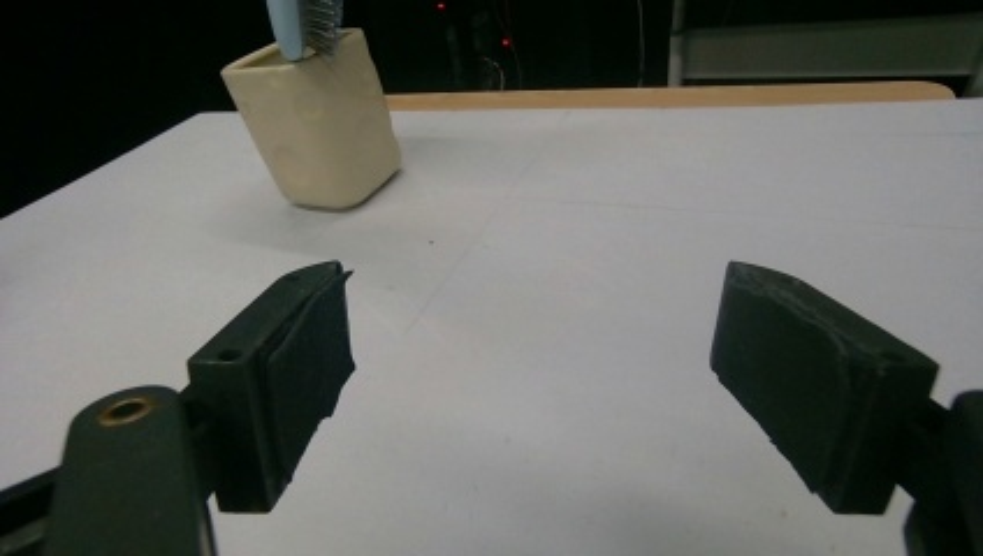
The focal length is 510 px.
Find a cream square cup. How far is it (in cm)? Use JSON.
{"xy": [311, 107], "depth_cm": 32.2}
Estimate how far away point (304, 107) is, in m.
0.321
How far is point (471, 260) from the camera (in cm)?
29.9
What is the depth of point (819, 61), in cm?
140.0
